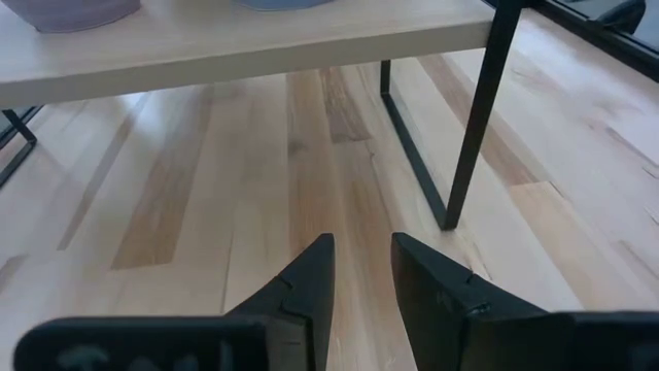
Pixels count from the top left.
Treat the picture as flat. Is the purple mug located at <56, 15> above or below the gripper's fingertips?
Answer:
Above
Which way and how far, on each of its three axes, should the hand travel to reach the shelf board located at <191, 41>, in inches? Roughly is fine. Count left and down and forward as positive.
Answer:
[3, -3, 3]
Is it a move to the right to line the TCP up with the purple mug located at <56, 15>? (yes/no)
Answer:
No
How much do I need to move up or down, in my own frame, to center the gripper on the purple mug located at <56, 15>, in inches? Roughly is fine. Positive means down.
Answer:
-3
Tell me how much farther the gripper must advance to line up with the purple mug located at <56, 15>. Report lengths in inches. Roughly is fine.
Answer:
4
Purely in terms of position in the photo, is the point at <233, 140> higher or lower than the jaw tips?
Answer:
Higher
